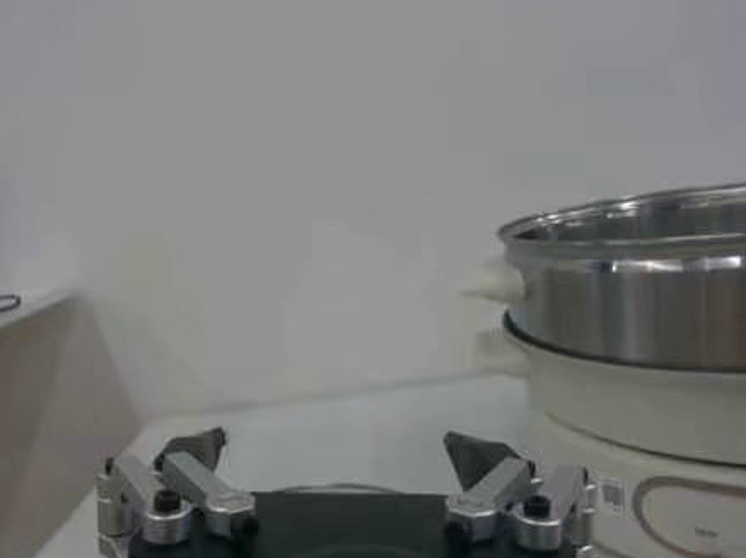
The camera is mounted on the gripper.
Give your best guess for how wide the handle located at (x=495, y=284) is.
Probably around 3.6 centimetres.
